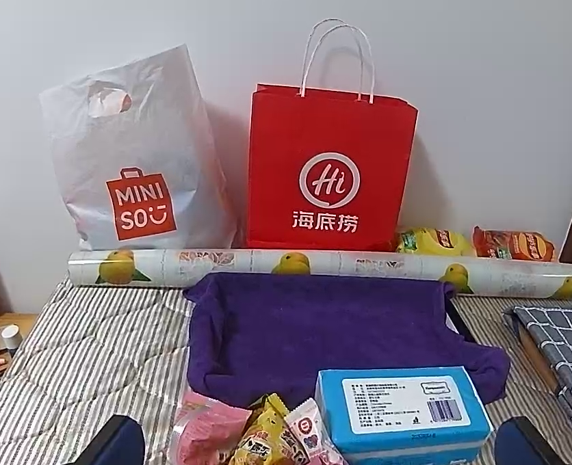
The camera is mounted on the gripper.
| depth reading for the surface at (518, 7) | 596 millimeters. |
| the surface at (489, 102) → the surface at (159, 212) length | 586 millimeters. |
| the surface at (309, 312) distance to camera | 553 millimeters. |
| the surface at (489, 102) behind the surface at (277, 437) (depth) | 374 millimeters. |
